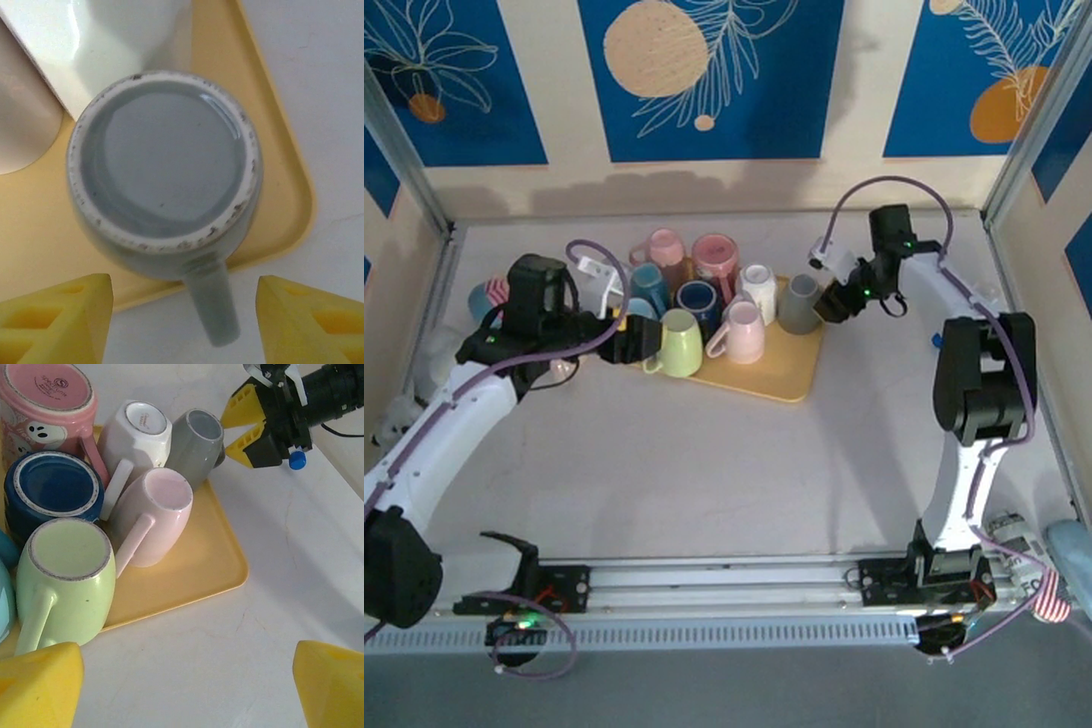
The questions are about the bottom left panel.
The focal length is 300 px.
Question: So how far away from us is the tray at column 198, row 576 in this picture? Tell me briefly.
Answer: About 15.0 in.

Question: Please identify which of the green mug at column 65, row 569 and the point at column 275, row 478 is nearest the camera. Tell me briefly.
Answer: The green mug at column 65, row 569, I think.

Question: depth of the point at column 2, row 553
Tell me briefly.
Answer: Close to 9.6 in.

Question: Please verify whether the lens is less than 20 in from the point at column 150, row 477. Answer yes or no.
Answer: yes

